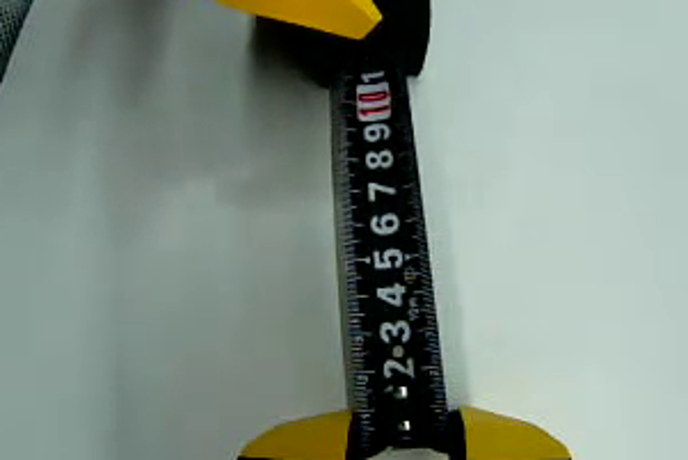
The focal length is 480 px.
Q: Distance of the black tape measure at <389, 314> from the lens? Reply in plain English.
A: The z-distance from the camera to the black tape measure at <389, 314> is 11.3 centimetres.
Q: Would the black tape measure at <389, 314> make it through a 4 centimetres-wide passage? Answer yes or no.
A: Yes
